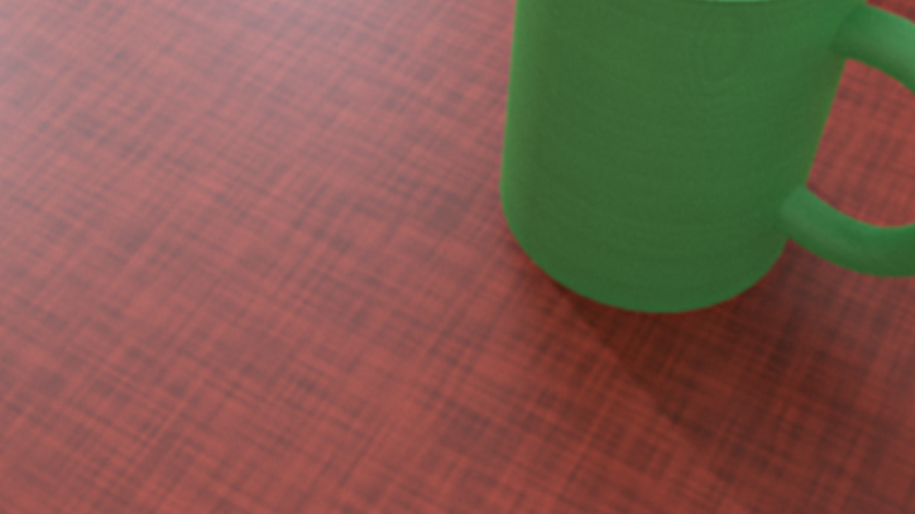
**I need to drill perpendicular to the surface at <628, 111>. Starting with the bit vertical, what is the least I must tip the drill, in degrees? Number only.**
90

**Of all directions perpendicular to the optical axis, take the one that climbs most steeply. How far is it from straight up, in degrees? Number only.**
54

